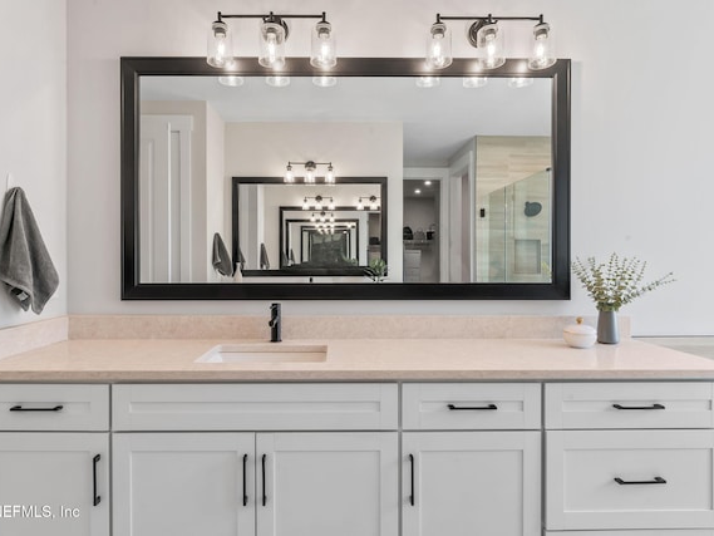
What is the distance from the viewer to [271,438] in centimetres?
146

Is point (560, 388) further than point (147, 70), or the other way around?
point (147, 70)

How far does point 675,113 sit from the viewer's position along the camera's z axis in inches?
83.8

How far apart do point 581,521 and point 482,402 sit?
49 cm

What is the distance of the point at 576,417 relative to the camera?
1510 millimetres

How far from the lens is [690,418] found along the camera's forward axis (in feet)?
5.00

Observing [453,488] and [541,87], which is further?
[541,87]

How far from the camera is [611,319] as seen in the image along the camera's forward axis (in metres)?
1.95

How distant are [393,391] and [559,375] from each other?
53 centimetres

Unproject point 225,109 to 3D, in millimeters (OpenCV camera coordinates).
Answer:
(-583, -699, 2039)

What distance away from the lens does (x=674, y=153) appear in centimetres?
213

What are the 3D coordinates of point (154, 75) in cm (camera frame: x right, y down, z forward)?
(-89, -84, 202)

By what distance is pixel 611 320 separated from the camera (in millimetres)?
1951

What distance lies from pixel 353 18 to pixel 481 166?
87cm

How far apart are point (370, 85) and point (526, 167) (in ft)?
2.56

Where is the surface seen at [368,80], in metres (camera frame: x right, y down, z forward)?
(0.05, -0.83, 2.07)

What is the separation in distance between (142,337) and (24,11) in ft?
4.41

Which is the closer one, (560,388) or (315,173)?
(560,388)

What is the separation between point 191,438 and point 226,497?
22 cm

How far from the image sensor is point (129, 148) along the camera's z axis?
6.56 feet

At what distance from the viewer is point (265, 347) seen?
194 cm
